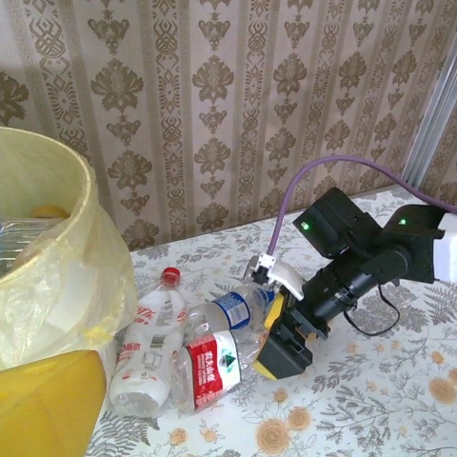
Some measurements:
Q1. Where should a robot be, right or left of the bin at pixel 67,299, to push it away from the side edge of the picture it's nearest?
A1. left

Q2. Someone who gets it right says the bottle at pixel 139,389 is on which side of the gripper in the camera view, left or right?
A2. left

